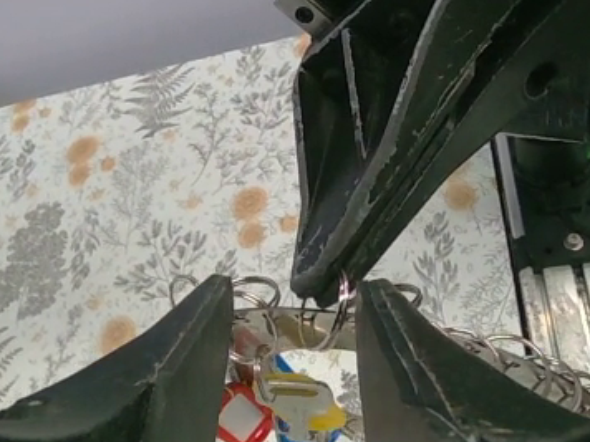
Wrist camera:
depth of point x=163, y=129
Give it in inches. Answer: 30.2 in
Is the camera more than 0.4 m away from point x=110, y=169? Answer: yep
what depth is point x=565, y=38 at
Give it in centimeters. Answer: 15.8 cm
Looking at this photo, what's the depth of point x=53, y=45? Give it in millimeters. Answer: 882 mm
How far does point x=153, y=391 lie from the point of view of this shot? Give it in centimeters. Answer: 8.1 cm
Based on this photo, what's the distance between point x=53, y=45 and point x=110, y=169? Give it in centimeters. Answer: 24.5 cm
